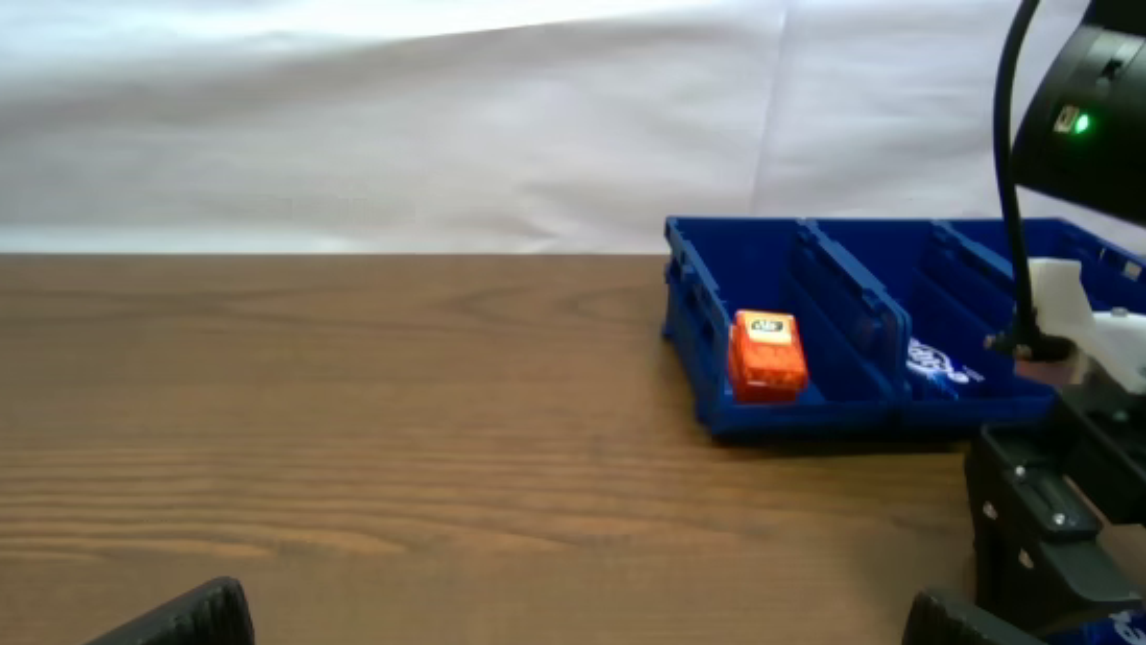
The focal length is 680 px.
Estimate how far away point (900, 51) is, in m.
0.526
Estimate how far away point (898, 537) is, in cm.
33.2
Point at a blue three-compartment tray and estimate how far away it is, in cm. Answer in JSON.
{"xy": [919, 274], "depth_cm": 48.7}
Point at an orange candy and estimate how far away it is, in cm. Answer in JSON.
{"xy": [767, 355], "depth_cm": 38.4}
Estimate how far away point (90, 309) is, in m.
0.500
